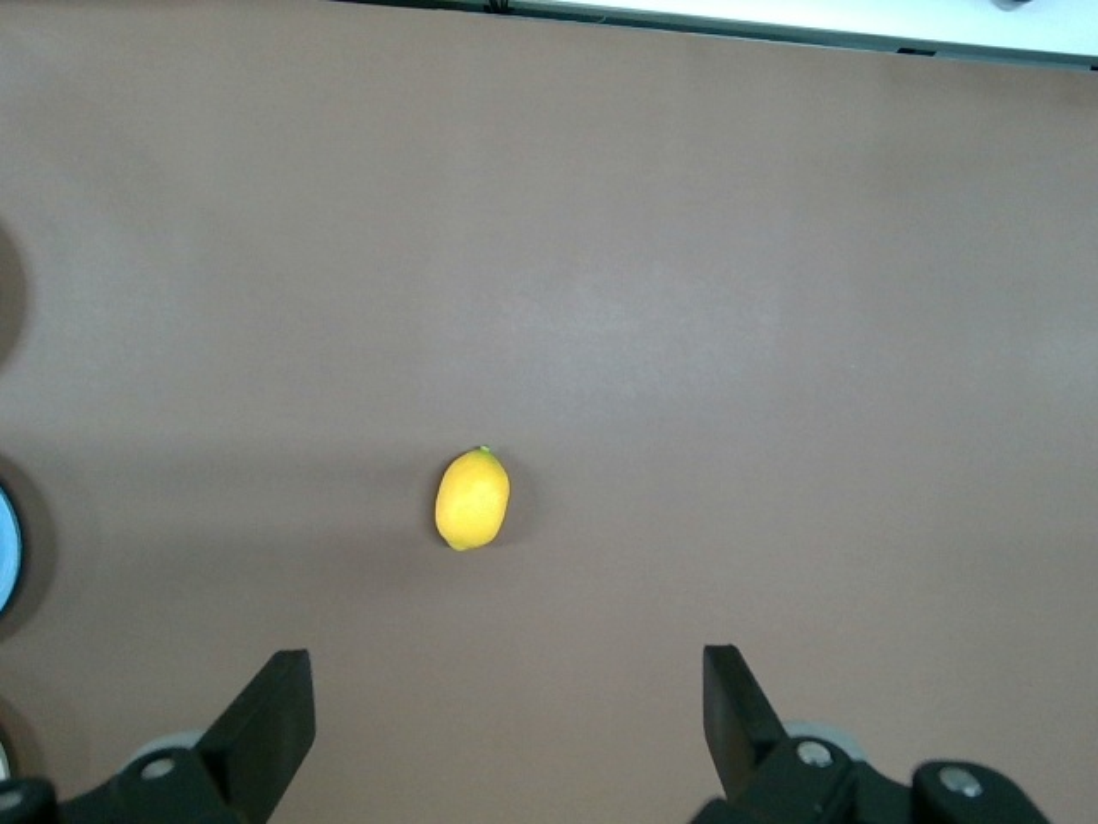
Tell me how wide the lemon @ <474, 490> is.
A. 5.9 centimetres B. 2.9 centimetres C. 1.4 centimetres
A. 5.9 centimetres
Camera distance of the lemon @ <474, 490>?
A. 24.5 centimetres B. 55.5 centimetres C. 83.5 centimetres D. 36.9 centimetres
B. 55.5 centimetres
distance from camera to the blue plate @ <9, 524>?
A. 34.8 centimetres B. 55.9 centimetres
B. 55.9 centimetres
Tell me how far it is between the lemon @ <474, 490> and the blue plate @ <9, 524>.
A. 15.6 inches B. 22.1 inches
A. 15.6 inches
